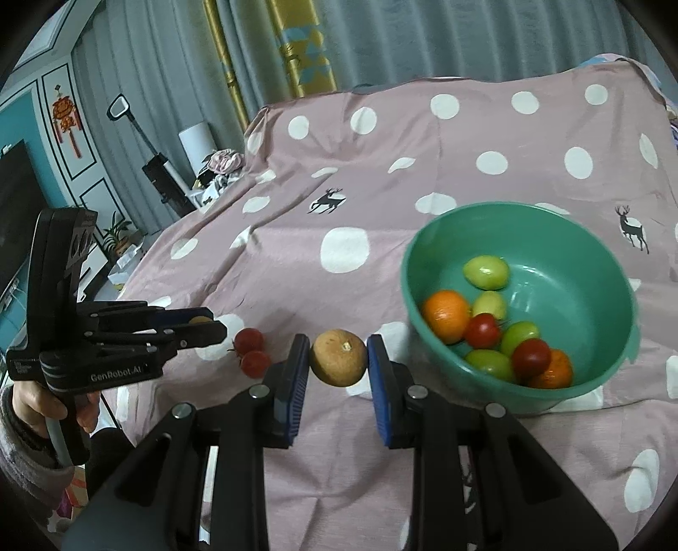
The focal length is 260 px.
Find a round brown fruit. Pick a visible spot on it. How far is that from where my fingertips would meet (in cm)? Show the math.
Where the fingertips would meet: pixel (342, 348), depth ≈ 12.9 cm
Round brown fruit: pixel (338, 357), depth ≈ 10.7 cm
Ahead = object depth - fingertip depth = 10.7 - 12.9 = -2.2 cm
Right of the fingertips ≈ -0.2 cm
Down from the fingertips ≈ -0.3 cm
Distance = sqrt(ahead^2 + right^2 + down^2) = sqrt((-2.2)^2 + (-0.2)^2 + (-0.3)^2) = 2.2 cm
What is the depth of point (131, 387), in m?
0.22
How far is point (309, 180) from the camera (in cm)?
58.1
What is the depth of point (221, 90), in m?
0.97
